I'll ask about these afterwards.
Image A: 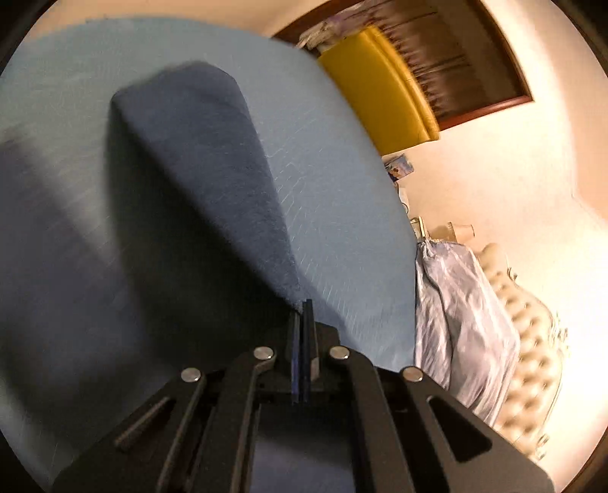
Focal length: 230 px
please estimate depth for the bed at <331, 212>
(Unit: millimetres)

526

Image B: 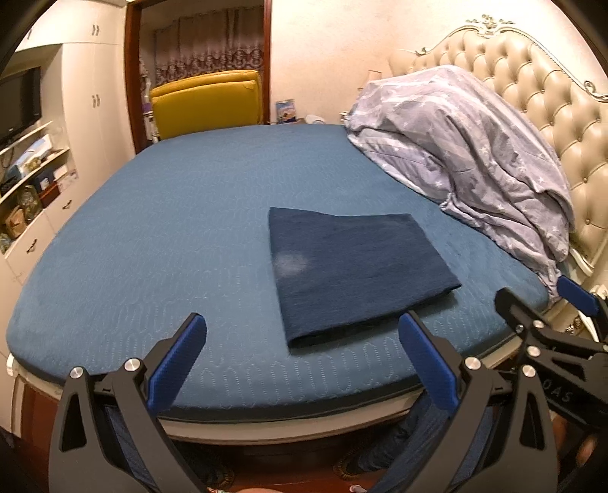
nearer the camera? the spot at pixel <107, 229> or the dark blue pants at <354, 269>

dark blue pants at <354, 269>

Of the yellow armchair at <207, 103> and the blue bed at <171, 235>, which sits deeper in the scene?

yellow armchair

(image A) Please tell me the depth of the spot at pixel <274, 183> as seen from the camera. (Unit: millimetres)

386

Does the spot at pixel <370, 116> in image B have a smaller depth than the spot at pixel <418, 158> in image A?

yes

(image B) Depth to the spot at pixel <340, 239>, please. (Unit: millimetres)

443

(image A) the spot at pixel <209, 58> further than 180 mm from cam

yes

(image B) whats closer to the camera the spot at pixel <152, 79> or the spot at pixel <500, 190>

spot at pixel <500, 190>

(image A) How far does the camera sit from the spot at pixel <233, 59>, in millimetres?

387

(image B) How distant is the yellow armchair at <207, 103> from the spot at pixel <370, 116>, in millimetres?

1117

